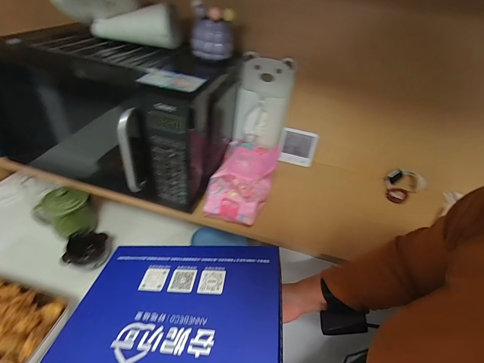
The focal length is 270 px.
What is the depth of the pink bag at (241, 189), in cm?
60.8
